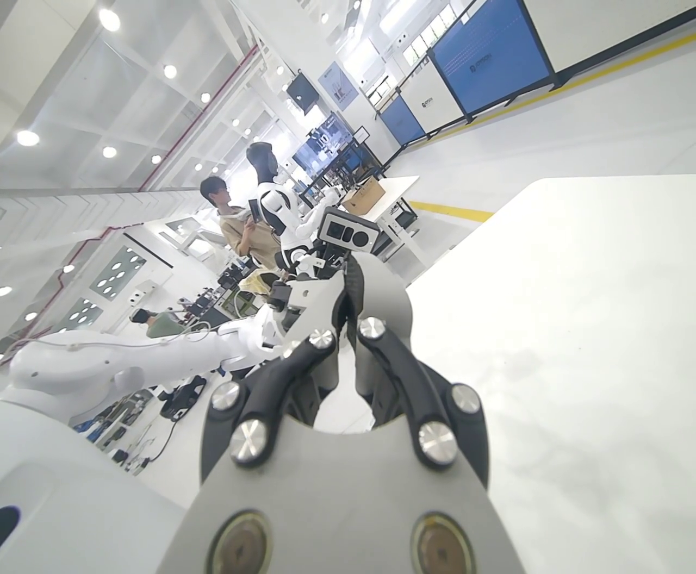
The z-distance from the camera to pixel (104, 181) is 476.4 cm.
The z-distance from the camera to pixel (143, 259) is 538.0 cm.
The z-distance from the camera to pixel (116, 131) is 431.0 cm.
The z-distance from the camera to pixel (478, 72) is 283.5 cm.
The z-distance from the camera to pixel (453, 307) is 52.3 cm.
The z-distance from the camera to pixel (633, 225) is 38.1 cm.
